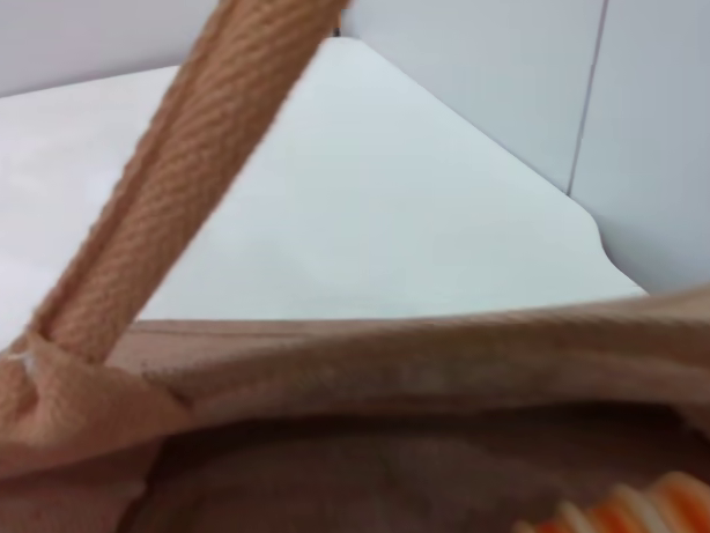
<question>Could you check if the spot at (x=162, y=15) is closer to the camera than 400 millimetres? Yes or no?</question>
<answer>no</answer>
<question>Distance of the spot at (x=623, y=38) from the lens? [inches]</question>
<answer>16.0 inches</answer>
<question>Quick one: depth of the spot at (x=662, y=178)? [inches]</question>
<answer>15.9 inches</answer>
